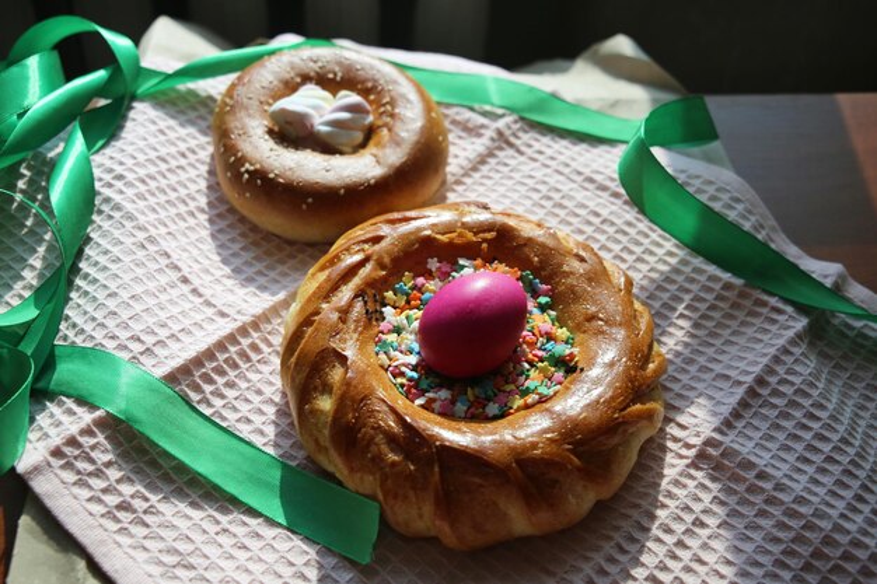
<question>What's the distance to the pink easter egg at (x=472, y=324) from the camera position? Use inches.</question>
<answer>27.3</answer>
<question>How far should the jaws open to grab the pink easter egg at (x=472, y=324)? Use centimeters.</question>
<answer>4.4</answer>
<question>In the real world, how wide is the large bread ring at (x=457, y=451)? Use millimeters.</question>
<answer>177</answer>
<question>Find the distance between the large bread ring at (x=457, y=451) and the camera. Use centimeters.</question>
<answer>67.3</answer>
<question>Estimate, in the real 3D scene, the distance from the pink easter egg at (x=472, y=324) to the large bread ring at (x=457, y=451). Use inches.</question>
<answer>2.4</answer>
